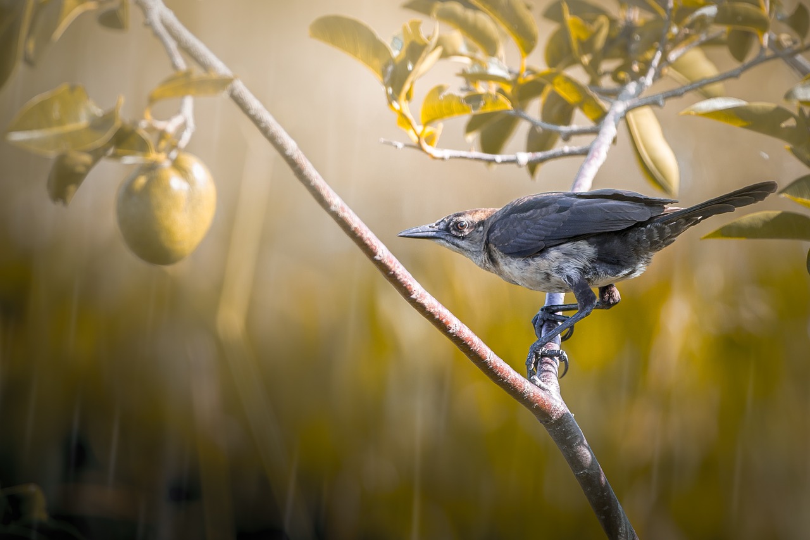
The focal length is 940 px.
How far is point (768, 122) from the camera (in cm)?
59.8
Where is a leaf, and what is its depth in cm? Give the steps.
Pixel: (752, 117)
Opposite edges: (680, 112), (803, 131)
Apparent size = √((803 − 680)² + (131 − 112)²) = 124 px
Real size ≈ 7.9 cm
Distance = focal length × real size ÷ apparent size = 940 × 7.9 ÷ 124 = 59.9 cm
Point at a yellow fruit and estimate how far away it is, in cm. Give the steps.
Pixel: (166, 208)
Opposite edges: (138, 256), (197, 158)
Apparent size = √((197 − 138)² + (256 − 158)²) = 114 px
Real size ≈ 7.6 cm
Distance = focal length × real size ÷ apparent size = 940 × 7.6 ÷ 114 = 62.7 cm
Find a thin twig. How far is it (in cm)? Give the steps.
Pixel: (493, 158)
Opposite edges: (380, 142), (584, 155)
Apparent size = √((584 − 380)² + (155 − 142)²) = 204 px
Real size ≈ 14.4 cm
Distance = focal length × real size ÷ apparent size = 940 × 14.4 ÷ 204 = 66.4 cm
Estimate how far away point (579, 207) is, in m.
0.647
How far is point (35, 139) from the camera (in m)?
0.546
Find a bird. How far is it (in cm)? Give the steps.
Pixel: (576, 243)
Opposite edges: (404, 237), (774, 191)
Apparent size = √((774 − 404)² + (237 − 191)²) = 373 px
Real size ≈ 26.0 cm
Distance = focal length × real size ÷ apparent size = 940 × 26.0 ÷ 373 = 65.5 cm
